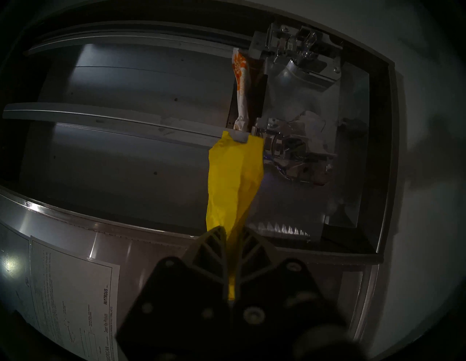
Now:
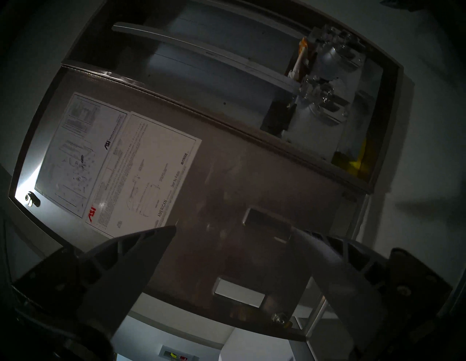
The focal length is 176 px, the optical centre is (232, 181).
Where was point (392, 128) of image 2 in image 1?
[396, 163]
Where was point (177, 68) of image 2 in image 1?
[85, 138]
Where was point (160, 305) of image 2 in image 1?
out of view
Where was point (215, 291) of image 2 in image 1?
out of view
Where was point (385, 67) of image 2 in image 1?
[370, 69]
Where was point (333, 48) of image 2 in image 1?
[290, 61]
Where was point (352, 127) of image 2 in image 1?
[342, 178]
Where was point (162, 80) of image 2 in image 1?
[70, 160]
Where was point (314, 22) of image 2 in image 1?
[253, 25]
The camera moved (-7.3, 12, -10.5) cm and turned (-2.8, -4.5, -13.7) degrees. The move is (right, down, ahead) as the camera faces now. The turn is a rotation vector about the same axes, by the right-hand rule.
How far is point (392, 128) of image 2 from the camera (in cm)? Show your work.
In image 1: (396, 163)
Lens distortion: too large to triangulate
Estimated depth: about 28.5 cm
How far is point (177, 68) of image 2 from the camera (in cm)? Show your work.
In image 1: (85, 138)
Lens distortion: too large to triangulate
Estimated depth: about 37.2 cm
